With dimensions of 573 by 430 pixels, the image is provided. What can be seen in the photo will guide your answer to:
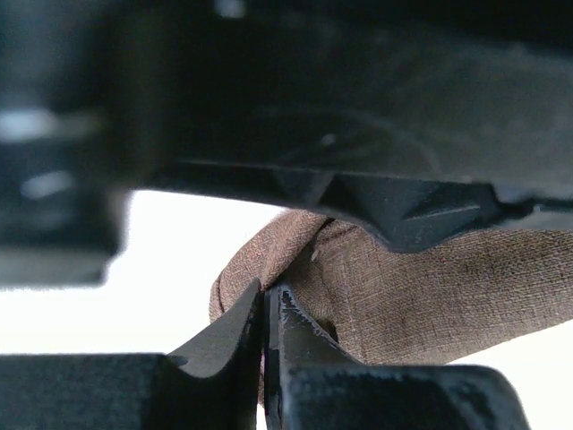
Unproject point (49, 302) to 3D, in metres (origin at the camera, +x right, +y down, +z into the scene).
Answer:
(-0.143, 0.053, 0.232)

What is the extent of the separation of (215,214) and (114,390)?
0.448ft

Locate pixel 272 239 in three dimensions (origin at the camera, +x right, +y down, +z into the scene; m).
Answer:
(-0.005, 0.009, 0.139)

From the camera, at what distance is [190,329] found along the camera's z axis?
0.203 metres

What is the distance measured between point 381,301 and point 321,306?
0.022 meters

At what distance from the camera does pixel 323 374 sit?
0.034 meters

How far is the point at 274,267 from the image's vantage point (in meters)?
0.137

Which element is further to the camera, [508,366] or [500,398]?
[508,366]

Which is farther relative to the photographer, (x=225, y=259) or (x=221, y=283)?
(x=225, y=259)

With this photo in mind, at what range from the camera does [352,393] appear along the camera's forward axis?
0.107ft

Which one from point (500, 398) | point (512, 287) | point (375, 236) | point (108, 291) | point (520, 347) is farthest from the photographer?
point (108, 291)

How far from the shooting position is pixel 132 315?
21.3 centimetres

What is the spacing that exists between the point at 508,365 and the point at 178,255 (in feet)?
0.497

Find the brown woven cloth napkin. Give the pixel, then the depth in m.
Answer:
(461,287), 0.130 m

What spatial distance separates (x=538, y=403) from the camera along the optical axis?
0.157 meters

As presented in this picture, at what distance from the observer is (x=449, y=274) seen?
0.429 ft

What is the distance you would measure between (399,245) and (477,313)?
46mm

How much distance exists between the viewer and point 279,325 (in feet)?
0.326
